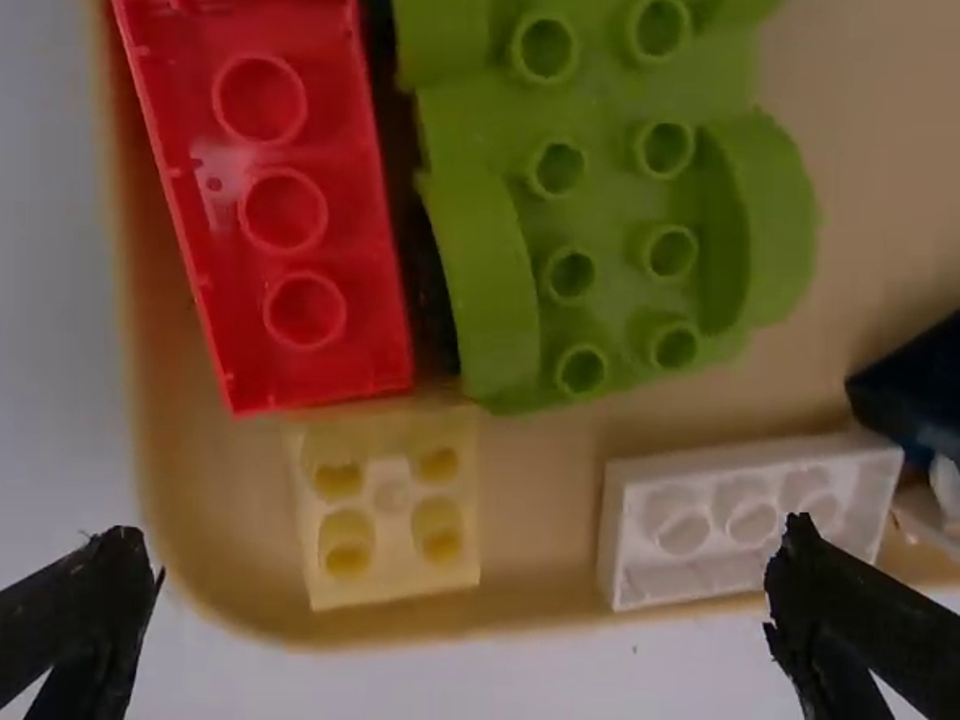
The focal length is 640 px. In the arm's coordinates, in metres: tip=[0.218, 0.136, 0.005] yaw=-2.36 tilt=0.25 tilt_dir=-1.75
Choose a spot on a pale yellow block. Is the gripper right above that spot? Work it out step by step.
Pale yellow block: at (390, 506)
Where the gripper would land: (435, 499)
Gap right in the image ≈ -0.008 m
Gap up in the image ≈ 0.000 m
Image right, in the arm's axes = (cos(yaw), sin(yaw)) = (cos(-2.36), sin(-2.36)) = (-0.710, -0.704)
Image up, in the arm's axes = (-sin(yaw), cos(yaw)) = (0.704, -0.710)
Move = gap right × image right + gap up × image up = -0.008 × (-0.710, -0.704) + 0.000 × (0.704, -0.710) = (0.006, 0.006) m
New position = tip + move = (0.218, 0.136) + (0.006, 0.006) = (0.224, 0.142) m
Distance to move = √(0.006² + 0.006²) = 0.008 m
Lined up (within 0.02 m)? 0.008 < 0.02, so yes
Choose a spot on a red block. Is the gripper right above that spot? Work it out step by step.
Red block: at (271, 185)
Where the gripper would land: (435, 499)
Gap right in the image ≈ -0.024 m
Gap up in the image ≈ 0.055 m
Image right, in the arm's axes = (cos(yaw), sin(yaw)) = (cos(-2.36), sin(-2.36)) = (-0.710, -0.704)
Image up, in the arm's axes = (-sin(yaw), cos(yaw)) = (0.704, -0.710)
Move = gap right × image right + gap up × image up = -0.024 × (-0.710, -0.704) + 0.055 × (0.704, -0.710) = (0.056, -0.022) m
New position = tip + move = (0.218, 0.136) + (0.056, -0.022) = (0.274, 0.114) m
Distance to move = √(0.056² + (-0.022)²) = 0.060 m
Lined up (within 0.02 m)? 0.060 ≥ 0.02, so no
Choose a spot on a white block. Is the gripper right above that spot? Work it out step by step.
White block: at (733, 513)
Where the gripper would land: (435, 499)
Gap right in the image ≈ 0.067 m
Gap up in the image ≈ -0.017 m
Image right, in the arm's axes = (cos(yaw), sin(yaw)) = (cos(-2.36), sin(-2.36)) = (-0.710, -0.704)
Image up, in the arm's axes = (-sin(yaw), cos(yaw)) = (0.704, -0.710)
Move = gap right × image right + gap up × image up = 0.067 × (-0.710, -0.704) + (-0.017) × (0.704, -0.710) = (-0.060, -0.035) m
New position = tip + move = (0.218, 0.136) + (-0.060, -0.035) = (0.158, 0.101) m
Distance to move = √((-0.060)² + (-0.035)²) = 0.069 m
Lined up (within 0.02 m)? 0.069 ≥ 0.02, so no
